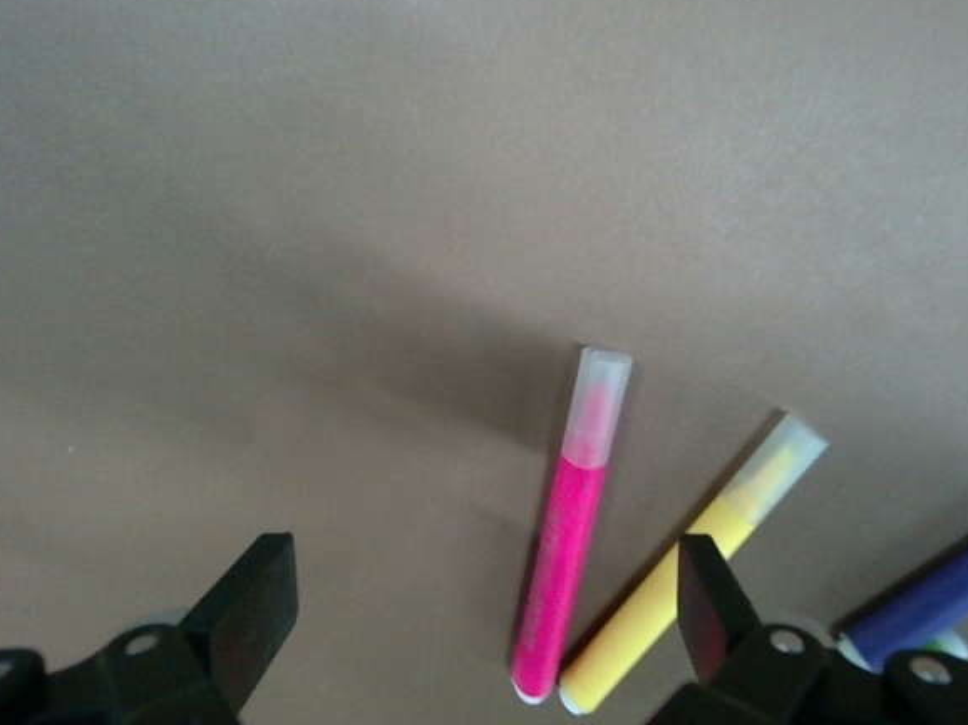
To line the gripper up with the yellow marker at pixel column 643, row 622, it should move 49 mm to the right and 41 mm down.
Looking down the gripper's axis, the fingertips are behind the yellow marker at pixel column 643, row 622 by 52 mm.
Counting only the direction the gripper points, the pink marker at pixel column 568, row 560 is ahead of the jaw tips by 45 mm.
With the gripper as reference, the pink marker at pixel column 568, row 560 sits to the right.
